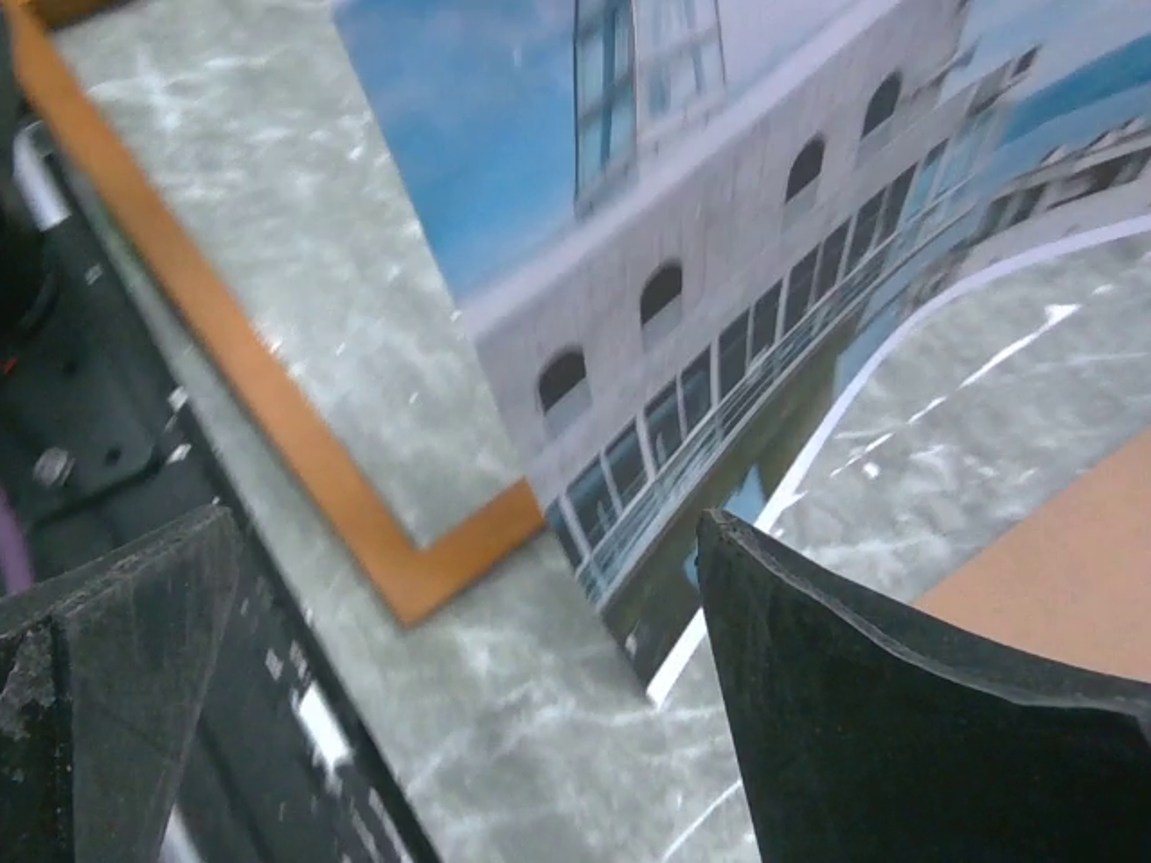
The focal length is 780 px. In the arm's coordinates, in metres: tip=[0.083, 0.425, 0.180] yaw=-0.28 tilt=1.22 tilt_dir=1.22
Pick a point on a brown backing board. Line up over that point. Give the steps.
Brown backing board: pixel (1099, 588)
Going straight down, the gripper lands at: (406, 614)
Error right in the picture ≈ 0.328 m
Error up in the picture ≈ 0.020 m
Picture right, in the arm's axes = (cos(yaw), sin(yaw)) = (cos(-0.28), sin(-0.28)) = (0.961, -0.276)
Picture up, in the arm's axes = (-sin(yaw), cos(yaw)) = (0.276, 0.961)
Move = error right · picture right + error up · picture up = 0.328 · (0.961, -0.276) + 0.020 · (0.276, 0.961) = (0.321, -0.071) m
Goal = tip + move = (0.083, 0.425) + (0.321, -0.071) = (0.404, 0.354) m
Distance to move = √(0.321² + (-0.071)²) = 0.329 m
Already lined up (within 0.02 m)? 0.329 ≥ 0.02, so no
